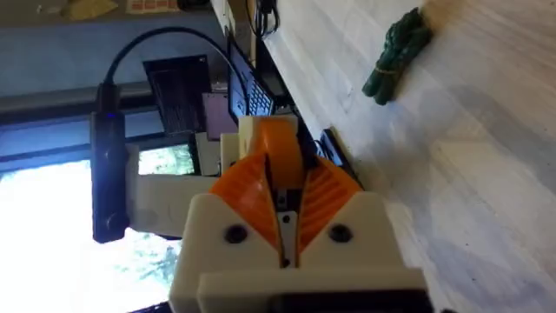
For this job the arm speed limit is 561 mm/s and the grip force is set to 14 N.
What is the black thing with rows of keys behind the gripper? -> A laptop
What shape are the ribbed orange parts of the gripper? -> They are roughly triangular, tapering like wedges.
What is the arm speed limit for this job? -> The arm speed limit is 561 mm/s.
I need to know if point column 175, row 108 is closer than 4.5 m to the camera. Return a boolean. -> true
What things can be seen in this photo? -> A white and orange gripper, a dark green bundle, a pale wooden table, a laptop, a black cable and a bright window
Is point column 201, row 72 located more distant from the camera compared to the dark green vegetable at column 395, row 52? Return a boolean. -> true
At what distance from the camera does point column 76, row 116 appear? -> roughly 3.41 m
